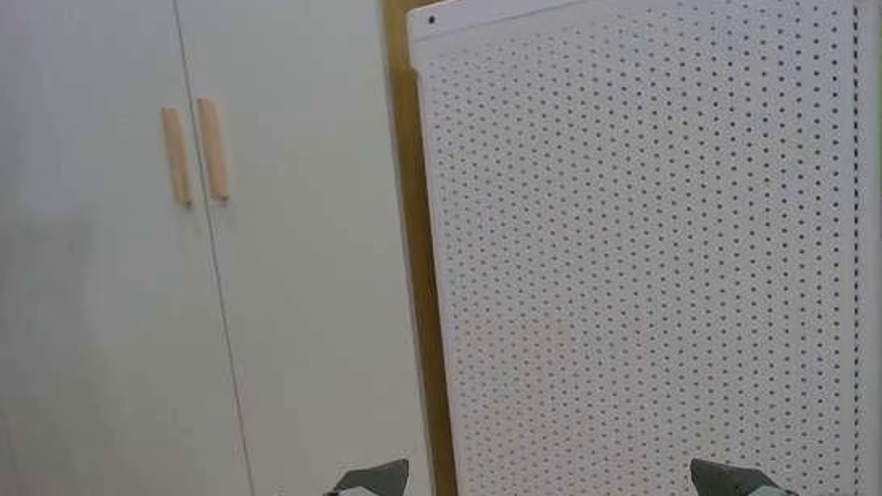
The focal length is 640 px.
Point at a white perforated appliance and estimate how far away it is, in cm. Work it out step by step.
Location: (651, 120)
Edges: (434, 230), (878, 225)
Apparent size = √((878 − 434)² + (230 − 225)²) = 444 px
Actual size ≈ 53.6 cm
Distance = focal length × actual size ÷ apparent size = 640 × 53.6 ÷ 444 = 77.3 cm
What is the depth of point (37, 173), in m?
1.249
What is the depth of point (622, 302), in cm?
78.0
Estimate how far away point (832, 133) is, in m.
0.654
